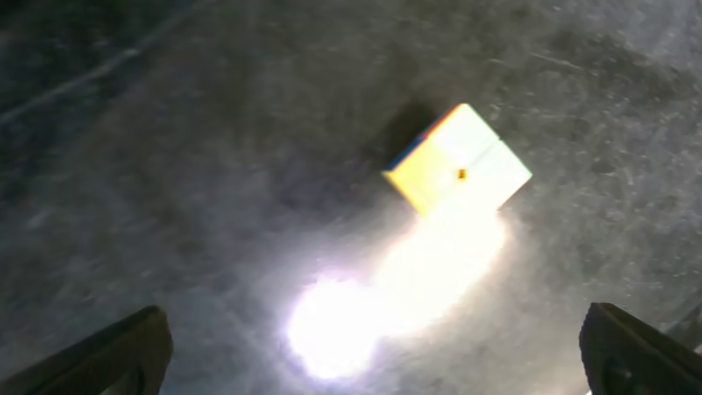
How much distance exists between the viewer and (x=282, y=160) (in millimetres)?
237

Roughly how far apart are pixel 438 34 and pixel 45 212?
0.883 feet

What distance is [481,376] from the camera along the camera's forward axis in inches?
9.66

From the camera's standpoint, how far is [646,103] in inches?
9.27

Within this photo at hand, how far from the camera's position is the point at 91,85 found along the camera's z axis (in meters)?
0.233

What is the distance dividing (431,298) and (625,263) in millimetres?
126

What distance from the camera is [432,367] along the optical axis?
245 millimetres

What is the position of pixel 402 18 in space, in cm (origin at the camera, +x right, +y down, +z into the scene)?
(3.1, -10.9, 23.1)

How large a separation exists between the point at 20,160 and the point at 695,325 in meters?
0.442

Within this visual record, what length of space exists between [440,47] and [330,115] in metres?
0.079

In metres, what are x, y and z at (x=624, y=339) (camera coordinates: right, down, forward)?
(0.055, 0.028, 0.075)

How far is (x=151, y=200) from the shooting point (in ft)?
0.785

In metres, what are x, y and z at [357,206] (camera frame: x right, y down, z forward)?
(0.004, 0.006, 0.239)

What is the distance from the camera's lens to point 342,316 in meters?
0.244

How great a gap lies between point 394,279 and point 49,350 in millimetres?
229

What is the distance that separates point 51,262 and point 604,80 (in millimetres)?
367

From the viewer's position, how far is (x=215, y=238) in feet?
0.790

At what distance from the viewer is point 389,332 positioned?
0.244 m
